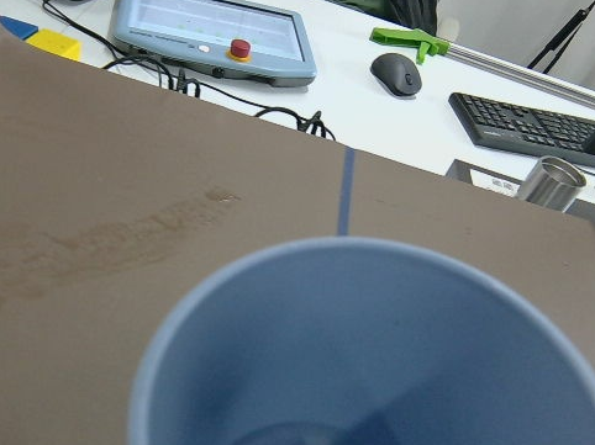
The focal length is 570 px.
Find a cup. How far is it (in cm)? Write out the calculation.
Position in the image: (553, 183)
Edge pixels: (530, 171), (573, 201)
Apparent size = √((573 - 530)² + (201 - 171)²) = 52 px
Real size ≈ 5.7 cm
Depth = focal length × real size / apparent size = 570 × 5.7 / 52 = 62.5 cm
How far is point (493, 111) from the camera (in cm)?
95.3
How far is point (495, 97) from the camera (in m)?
1.049
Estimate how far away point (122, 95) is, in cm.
54.2
